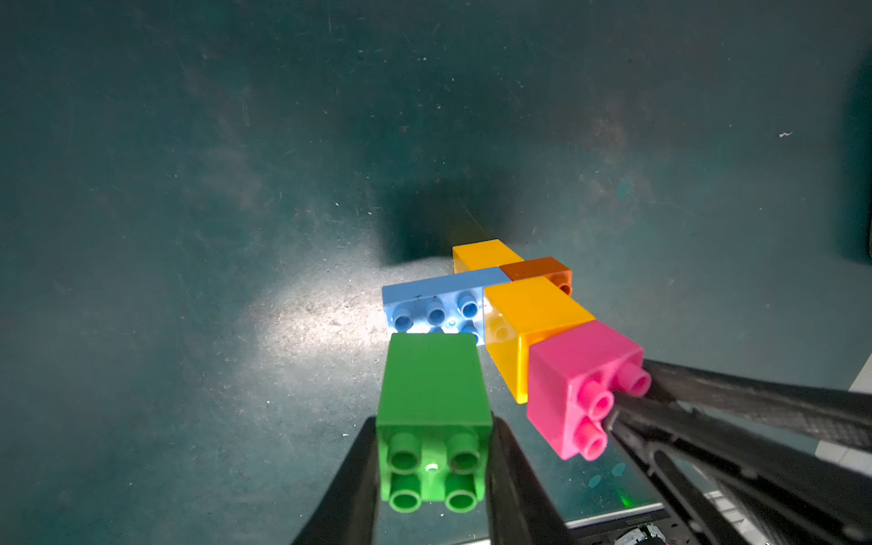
What's the depth to the yellow brick at (531,311)?
A. 3 in
B. 5 in
=> B.
For this image, determine the depth of the green brick at (434,423).
A. 1 in
B. 3 in
C. 2 in
=> B.
I'm wondering whether the green brick at (434,423) is less wide than 2 in.
A. Yes
B. No
=> A.
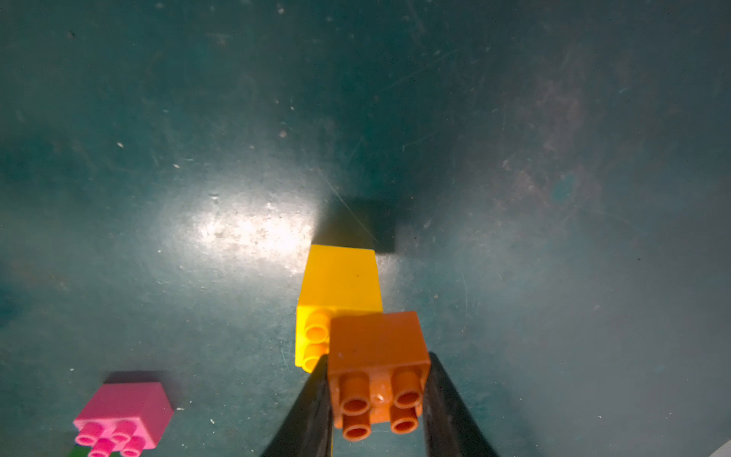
What's the depth to the pink brick at (123,421)?
A. 10 in
B. 17 in
C. 30 in
D. 6 in
=> D.
For this image, determine the depth of the yellow brick at (341,289).
A. 4 in
B. 6 in
=> A.
I'm wondering whether the orange square brick at (379,364) is less wide than 0.7 in.
A. Yes
B. No
=> B.
